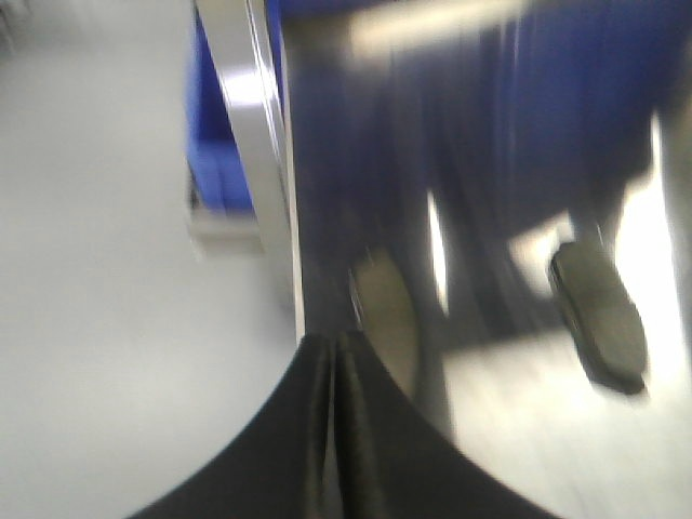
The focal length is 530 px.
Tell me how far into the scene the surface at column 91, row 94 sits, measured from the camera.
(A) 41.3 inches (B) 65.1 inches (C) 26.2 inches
(B)

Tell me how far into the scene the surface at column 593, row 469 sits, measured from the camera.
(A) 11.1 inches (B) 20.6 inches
(A)

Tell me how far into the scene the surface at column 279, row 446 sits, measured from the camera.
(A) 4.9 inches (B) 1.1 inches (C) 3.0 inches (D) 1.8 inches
(C)

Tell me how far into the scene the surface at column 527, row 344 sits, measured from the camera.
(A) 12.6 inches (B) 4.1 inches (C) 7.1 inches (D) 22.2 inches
(A)

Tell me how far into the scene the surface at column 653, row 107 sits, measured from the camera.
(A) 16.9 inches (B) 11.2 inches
(A)

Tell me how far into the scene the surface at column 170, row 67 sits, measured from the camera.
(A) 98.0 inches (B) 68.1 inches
(B)

